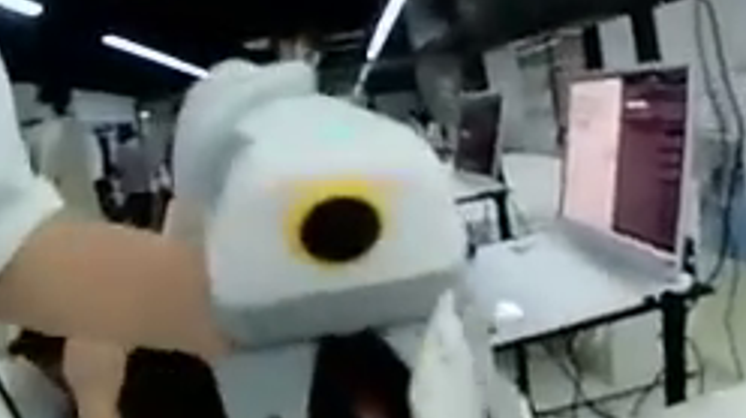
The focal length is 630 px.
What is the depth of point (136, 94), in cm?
517.8
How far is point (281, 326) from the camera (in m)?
0.178
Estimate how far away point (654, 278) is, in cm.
70.5
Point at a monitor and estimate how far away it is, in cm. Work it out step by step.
Location: (627, 133)
Endpoints: (621, 239), (632, 71)
Span in pixels = sqrt((632 - 621)**2 + (239 - 71)**2) = 168 px
Actual span ~ 21.3 cm
Distance from the camera = focal length * actual span / span in pixels = 630 * 21.3 / 168 = 79.9 cm
